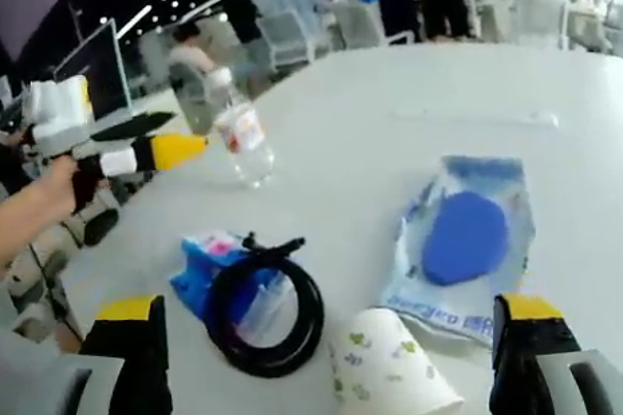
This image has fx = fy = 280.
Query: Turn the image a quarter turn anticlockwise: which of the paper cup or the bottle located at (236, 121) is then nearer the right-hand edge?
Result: The paper cup.
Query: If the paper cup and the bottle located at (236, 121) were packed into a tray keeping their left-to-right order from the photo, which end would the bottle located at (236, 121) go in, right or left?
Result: Left.
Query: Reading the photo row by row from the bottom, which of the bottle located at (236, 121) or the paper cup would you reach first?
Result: The paper cup.
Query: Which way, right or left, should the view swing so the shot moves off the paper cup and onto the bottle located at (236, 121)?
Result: Left.
